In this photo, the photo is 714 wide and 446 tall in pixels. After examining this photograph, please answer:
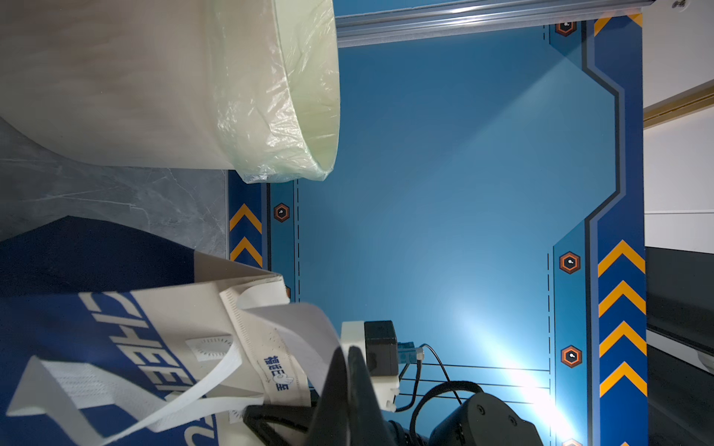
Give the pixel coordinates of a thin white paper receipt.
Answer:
[304,327]

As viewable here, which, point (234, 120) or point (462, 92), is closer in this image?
point (234, 120)

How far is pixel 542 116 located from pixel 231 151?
672 mm

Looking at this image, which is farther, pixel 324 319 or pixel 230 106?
pixel 230 106

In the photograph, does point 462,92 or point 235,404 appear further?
point 462,92

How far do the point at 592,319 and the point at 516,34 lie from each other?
631mm

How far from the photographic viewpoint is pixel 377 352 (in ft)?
0.642

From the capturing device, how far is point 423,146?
0.609m

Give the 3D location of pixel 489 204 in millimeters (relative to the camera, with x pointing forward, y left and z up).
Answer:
(587, -330, 31)

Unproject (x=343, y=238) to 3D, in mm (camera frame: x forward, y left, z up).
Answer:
(636, 14, -46)

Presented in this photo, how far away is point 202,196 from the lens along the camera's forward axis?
1.686 ft

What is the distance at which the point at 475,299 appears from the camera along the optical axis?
23.25 inches

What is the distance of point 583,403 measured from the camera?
0.557 meters

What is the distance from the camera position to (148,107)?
20.7 cm

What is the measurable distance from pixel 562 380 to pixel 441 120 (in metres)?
0.619

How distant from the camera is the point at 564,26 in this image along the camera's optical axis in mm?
565

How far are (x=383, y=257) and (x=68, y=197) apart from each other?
541 millimetres

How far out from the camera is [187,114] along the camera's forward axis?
0.672 feet
